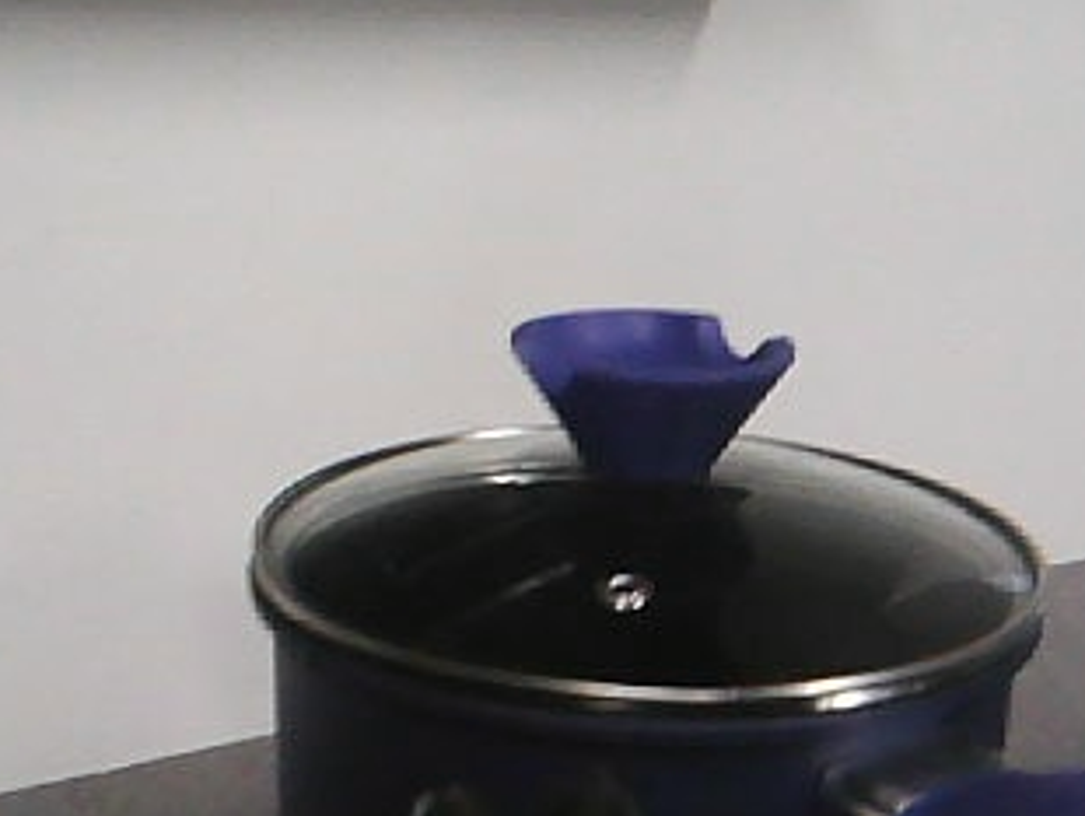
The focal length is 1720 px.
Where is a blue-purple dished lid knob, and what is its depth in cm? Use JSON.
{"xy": [649, 390], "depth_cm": 34.1}
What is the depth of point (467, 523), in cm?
36.8
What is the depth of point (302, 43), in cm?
57.5
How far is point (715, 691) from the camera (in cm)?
29.9
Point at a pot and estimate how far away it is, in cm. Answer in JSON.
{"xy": [418, 597], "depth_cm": 34.1}
